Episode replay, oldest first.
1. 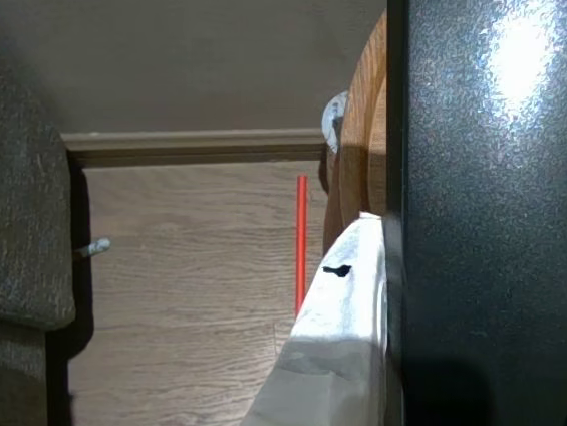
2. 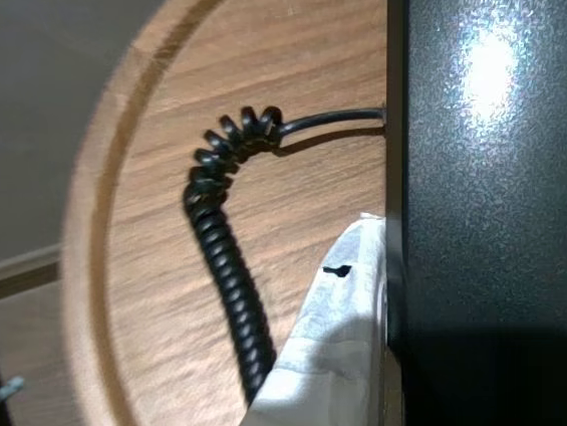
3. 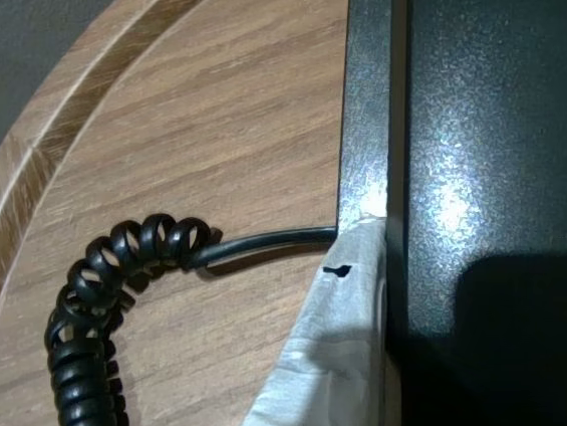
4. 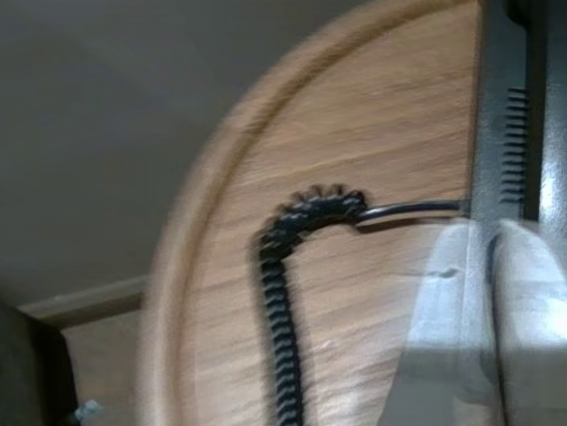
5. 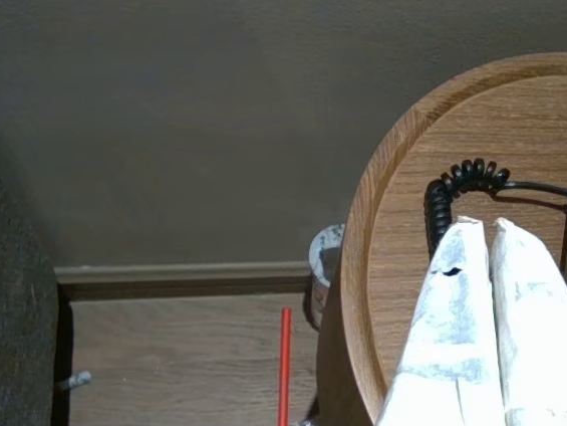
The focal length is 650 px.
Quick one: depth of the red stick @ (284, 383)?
About 38.1 inches
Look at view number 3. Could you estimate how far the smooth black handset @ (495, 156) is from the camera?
About 3.6 inches
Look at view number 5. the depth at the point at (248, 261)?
About 37.7 inches
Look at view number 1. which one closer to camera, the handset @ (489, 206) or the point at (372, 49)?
The handset @ (489, 206)
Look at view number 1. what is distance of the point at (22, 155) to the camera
About 28.5 inches
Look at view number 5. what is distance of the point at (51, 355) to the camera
About 33.2 inches
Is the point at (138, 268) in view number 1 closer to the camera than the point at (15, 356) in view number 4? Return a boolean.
False
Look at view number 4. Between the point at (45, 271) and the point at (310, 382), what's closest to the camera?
The point at (310, 382)
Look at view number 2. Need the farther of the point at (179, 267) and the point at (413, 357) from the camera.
The point at (179, 267)
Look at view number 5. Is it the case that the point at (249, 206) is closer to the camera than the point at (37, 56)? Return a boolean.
False
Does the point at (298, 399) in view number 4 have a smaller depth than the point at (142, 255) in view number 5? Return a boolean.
True
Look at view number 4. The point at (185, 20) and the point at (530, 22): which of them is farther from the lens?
The point at (185, 20)
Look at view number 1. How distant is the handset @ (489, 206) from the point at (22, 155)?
About 27.4 inches
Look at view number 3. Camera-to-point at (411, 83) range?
About 3.8 inches
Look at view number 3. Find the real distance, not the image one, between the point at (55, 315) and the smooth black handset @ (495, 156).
About 6.1 inches
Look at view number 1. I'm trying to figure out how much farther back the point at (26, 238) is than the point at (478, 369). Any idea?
About 24.2 inches
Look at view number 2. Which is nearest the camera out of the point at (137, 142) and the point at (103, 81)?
The point at (137, 142)
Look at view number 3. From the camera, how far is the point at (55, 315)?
About 8.2 inches
